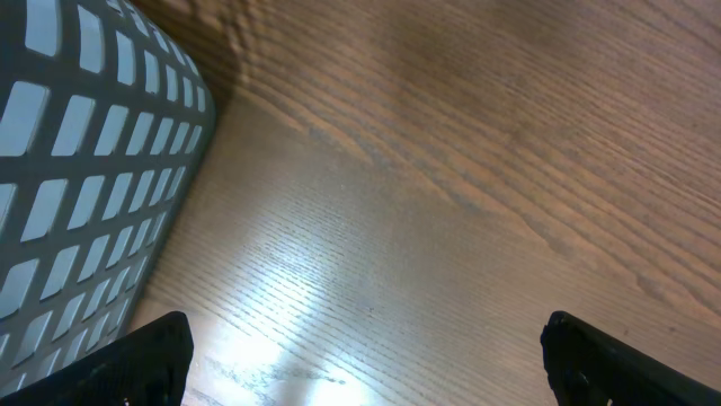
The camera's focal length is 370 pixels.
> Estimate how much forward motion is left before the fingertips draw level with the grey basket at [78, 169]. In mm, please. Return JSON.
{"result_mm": 70}
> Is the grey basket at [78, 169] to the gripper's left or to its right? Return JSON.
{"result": "left"}
